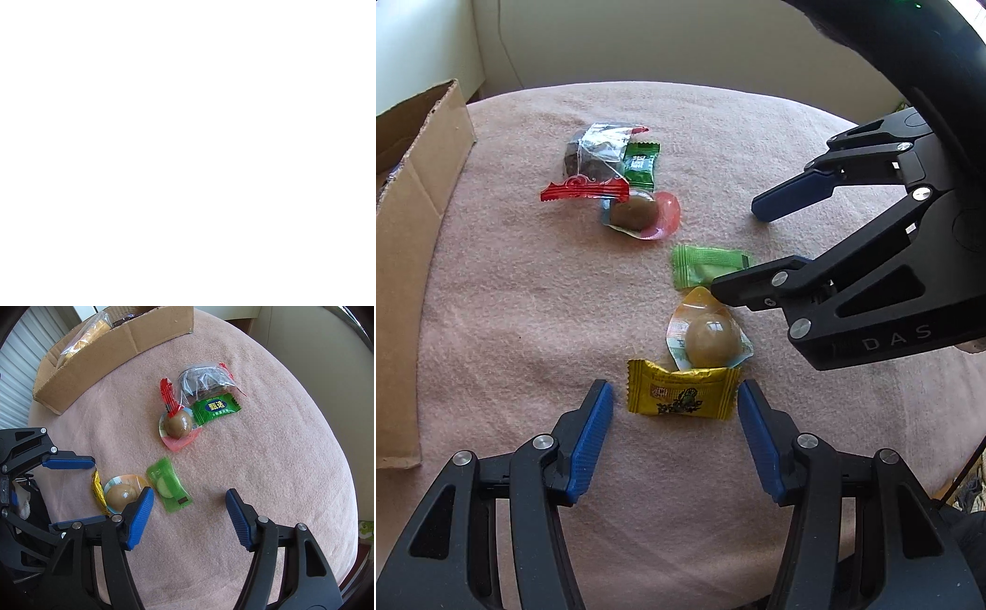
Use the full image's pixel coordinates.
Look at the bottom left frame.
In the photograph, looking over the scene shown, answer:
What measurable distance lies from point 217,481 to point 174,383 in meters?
0.095

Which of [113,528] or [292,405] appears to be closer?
[113,528]

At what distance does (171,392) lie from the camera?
0.404 ft

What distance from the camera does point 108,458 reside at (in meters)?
0.128

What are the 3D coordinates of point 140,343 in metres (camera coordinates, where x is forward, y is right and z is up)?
(0.140, -0.062, 0.144)

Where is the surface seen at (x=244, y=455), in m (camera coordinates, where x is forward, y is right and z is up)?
(0.126, 0.052, -0.002)

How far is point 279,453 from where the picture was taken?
4.92 inches

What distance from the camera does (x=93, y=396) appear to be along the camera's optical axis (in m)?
0.145

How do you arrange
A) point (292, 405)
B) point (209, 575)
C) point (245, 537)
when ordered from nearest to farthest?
point (245, 537) → point (209, 575) → point (292, 405)

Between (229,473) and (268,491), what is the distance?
0.143 feet

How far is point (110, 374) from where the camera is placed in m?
0.154

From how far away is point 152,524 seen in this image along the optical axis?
116 mm

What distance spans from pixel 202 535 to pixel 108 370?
0.733ft

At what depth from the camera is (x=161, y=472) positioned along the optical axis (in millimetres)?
124

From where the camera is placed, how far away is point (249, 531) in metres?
0.068

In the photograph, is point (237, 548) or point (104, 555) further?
point (237, 548)

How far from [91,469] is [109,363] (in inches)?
5.26
